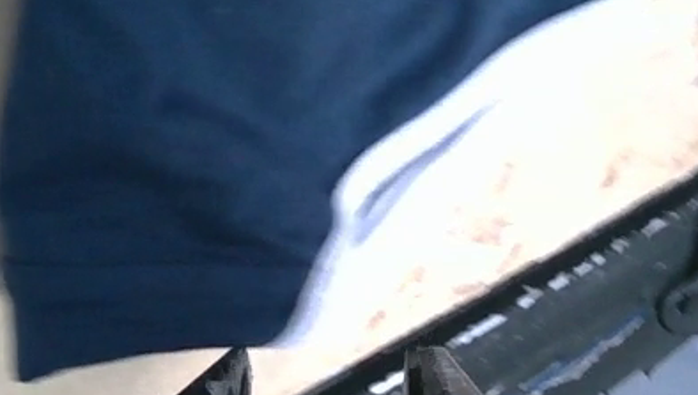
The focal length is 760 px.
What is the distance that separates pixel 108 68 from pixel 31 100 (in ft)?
0.05

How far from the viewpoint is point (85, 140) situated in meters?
0.15

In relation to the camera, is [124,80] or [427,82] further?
[427,82]

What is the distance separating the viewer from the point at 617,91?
275 mm

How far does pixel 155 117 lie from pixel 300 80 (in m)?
0.04

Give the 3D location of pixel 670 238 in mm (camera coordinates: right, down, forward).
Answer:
(159, 20, 369)

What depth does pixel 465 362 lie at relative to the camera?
29.6 cm

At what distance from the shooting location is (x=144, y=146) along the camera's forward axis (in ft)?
0.52

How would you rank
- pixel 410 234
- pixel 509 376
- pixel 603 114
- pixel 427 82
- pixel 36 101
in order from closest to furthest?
pixel 36 101 → pixel 427 82 → pixel 410 234 → pixel 603 114 → pixel 509 376

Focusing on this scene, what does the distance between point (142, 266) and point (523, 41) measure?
0.12 meters

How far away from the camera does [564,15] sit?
22.4cm

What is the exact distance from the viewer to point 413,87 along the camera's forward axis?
0.649 ft

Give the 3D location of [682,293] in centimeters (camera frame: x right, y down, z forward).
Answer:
(18.1, 5.2, 40.0)

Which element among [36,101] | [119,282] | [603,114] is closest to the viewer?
[36,101]

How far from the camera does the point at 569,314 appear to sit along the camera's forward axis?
0.34 metres

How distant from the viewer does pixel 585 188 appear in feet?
0.97

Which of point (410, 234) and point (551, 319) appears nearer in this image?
point (410, 234)

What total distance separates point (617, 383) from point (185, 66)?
34.1 centimetres

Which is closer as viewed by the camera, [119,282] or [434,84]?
[119,282]

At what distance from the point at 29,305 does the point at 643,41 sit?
21.8 cm

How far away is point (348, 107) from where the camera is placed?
189 mm

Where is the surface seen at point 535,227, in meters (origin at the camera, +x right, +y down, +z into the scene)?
(0.071, 0.012, 0.287)

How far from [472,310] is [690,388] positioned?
0.32 meters
